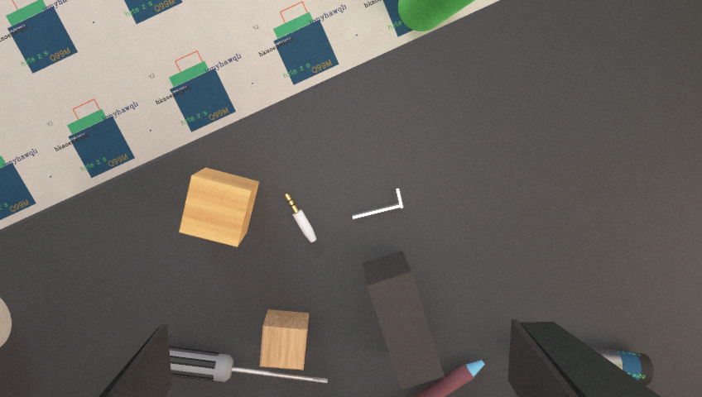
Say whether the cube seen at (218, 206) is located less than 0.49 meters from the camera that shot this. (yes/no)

yes

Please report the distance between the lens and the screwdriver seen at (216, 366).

0.336 meters.

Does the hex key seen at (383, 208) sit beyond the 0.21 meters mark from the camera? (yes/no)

yes

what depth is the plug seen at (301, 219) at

Close to 0.329 meters.

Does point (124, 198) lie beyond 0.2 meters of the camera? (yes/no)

yes

